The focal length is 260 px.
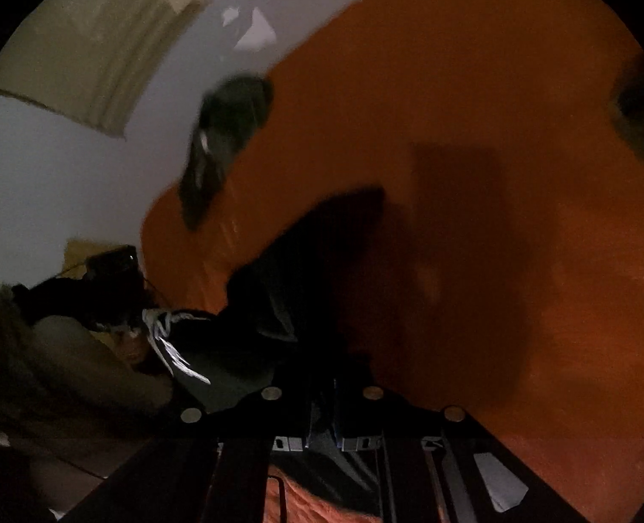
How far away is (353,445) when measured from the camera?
7.2cm

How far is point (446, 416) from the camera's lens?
0.069 meters

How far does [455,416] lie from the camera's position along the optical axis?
0.224 ft

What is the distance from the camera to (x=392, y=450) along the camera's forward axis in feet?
0.193
